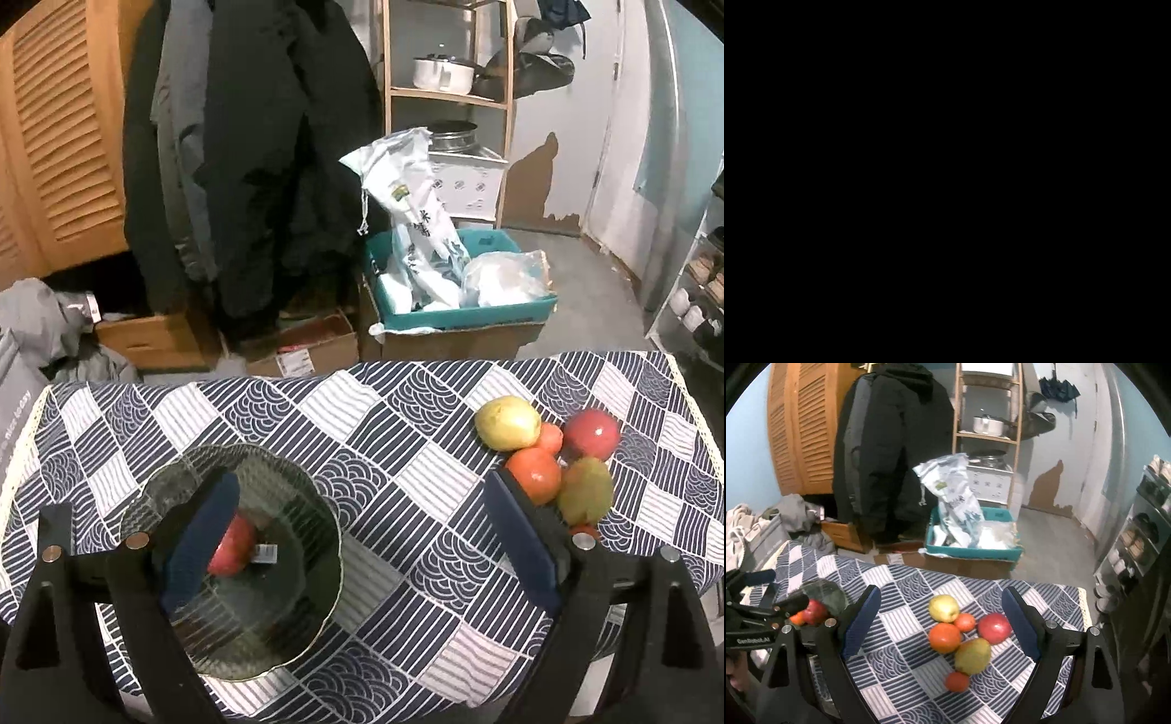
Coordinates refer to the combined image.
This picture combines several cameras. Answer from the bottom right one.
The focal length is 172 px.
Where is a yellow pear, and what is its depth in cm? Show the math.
Location: (944, 608)
Opposite edges: (928, 606), (960, 610)
Size in the image = √((960 − 928)² + (610 − 606)²) = 32 px
Real size ≈ 6.6 cm
Distance = focal length × real size / size in the image = 172 × 6.6 / 32 = 35.5 cm
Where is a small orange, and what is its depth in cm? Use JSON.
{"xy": [965, 622], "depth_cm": 32.8}
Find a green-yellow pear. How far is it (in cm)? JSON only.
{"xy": [973, 656], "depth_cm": 25.6}
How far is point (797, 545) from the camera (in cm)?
51.5
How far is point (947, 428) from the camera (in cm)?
67.3
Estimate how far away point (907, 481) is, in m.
0.66
